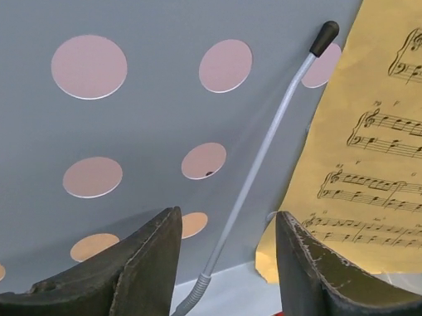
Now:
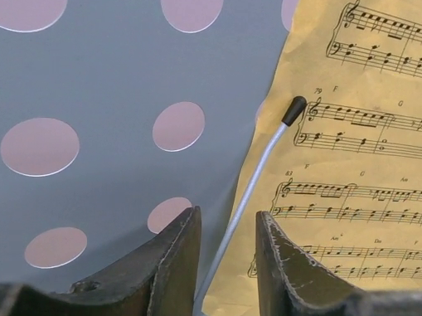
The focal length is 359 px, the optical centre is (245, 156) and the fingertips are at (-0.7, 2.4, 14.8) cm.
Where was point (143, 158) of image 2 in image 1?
[186, 97]
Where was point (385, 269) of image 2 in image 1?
[419, 242]
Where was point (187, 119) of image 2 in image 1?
[235, 58]
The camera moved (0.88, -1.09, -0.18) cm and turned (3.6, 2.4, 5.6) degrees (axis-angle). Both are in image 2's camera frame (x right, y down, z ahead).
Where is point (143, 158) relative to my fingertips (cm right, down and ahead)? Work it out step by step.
Same point in image 1: (186, 97)
Lens distortion: small
Without the rotation = (186, 97) rotated by (-3.6, -2.4, -5.6) degrees = (167, 126)
Parallax in y = 126 - 158 = -32 px
Pixels from centre = 126 - 156 = -30 px
Depth = (focal length * move down - pixels from centre * move ahead) / parallax = (359 * (-1.09) - (-30) * (-0.18)) / (-32) = (-391.31 - 5.4) / (-32) = -396.71 / (-32) = 12.4 cm
Right of the camera = (x - centre x) * depth / focal length = (143 - 245) * 12.4 / 359 = -3.5 cm
Down from the camera = (y - centre y) * depth / focal length = (158 - 156) * 12.4 / 359 = 0.1 cm
From the fingertips = (right, down, depth) - fingertips = (-3.5, 0.1, 12.4) - (-0.7, 2.4, 14.8) = (-2.8, -2.3, -2.4) cm
Between the fingers? no
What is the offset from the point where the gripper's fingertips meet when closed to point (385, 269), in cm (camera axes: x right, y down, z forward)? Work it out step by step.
Same point in image 1: (419, 242)
Lens distortion: too large to triangulate
Depth by eye ~ 22.8 cm
Right of the camera = (x - centre x) * depth / focal length = (385 - 245) * 22.8 / 359 = 8.9 cm
Down from the camera = (y - centre y) * depth / focal length = (269 - 156) * 22.8 / 359 = 7.2 cm
From the fingertips = (right, down, depth) - fingertips = (8.9, 7.2, 22.8) - (-0.7, 2.4, 14.8) = (9.6, 4.8, 8.0) cm
Between the fingers? no
